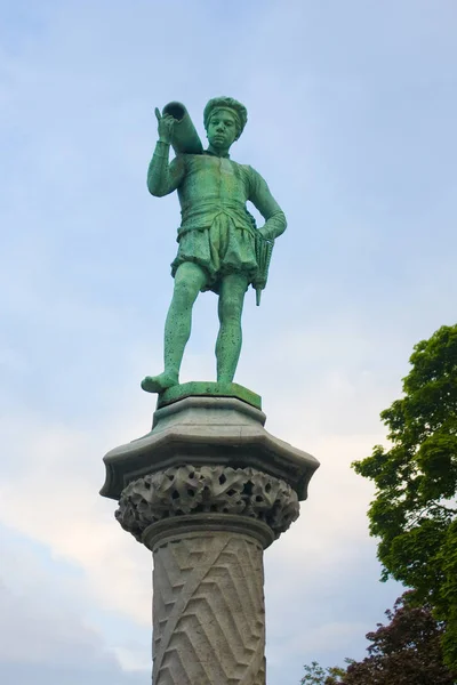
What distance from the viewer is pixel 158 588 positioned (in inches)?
272

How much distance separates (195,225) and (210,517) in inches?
106

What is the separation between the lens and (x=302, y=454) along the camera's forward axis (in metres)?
7.39

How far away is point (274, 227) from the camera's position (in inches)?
350

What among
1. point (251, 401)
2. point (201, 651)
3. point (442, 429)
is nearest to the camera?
point (201, 651)

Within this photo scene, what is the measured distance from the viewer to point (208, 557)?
6.84m

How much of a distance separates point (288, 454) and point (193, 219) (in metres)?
2.38

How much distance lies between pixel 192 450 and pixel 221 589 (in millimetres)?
979

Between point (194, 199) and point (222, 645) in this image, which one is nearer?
point (222, 645)

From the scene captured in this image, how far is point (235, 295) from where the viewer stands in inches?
329

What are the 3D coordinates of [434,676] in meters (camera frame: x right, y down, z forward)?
(5.17, 8.37, 24.88)

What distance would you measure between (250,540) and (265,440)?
722 millimetres

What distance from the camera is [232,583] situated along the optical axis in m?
6.77

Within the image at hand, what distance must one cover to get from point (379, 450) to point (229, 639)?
18.2 metres

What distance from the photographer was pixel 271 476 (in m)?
7.23

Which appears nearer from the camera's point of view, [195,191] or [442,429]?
[195,191]

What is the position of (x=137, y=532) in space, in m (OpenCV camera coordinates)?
(-0.67, 1.40, 7.31)

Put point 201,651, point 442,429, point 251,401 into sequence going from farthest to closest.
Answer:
point 442,429 → point 251,401 → point 201,651

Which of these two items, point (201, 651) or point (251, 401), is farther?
point (251, 401)

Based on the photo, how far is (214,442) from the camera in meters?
6.98

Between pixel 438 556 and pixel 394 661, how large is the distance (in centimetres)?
708

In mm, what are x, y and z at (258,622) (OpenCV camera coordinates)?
(208, 1923, 6809)

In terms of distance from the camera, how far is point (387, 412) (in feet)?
81.5
